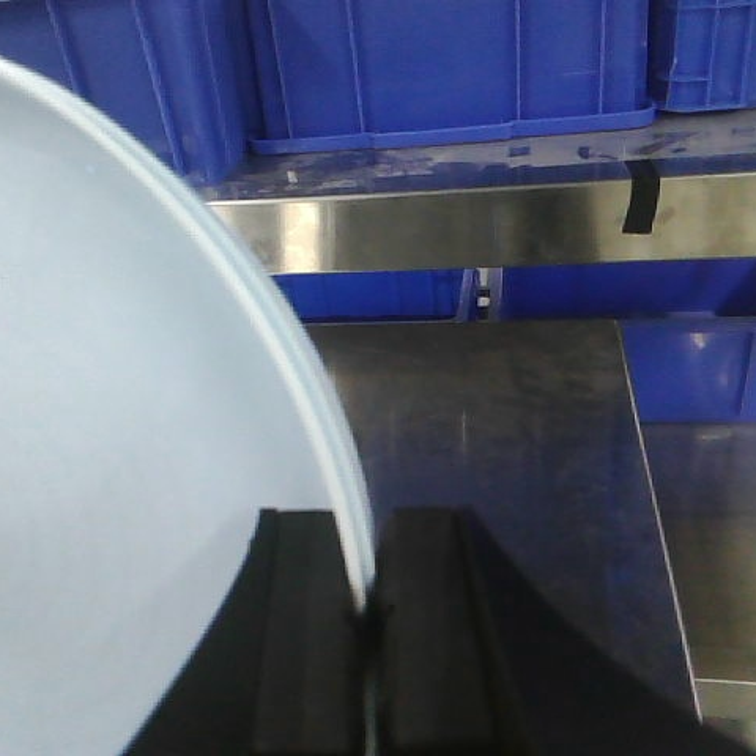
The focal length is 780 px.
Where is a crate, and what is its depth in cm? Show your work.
Location: (374, 71)
Edge pixels: (259, 76), (644, 76)
Size in the image = 644 - 259 = 385 px
Actual size: about 33.5 cm
Depth = focal length * actual size / size in the image = 780 * 33.5 / 385 = 67.9 cm
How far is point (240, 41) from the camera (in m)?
0.688
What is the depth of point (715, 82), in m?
0.647
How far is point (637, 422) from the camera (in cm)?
45.2
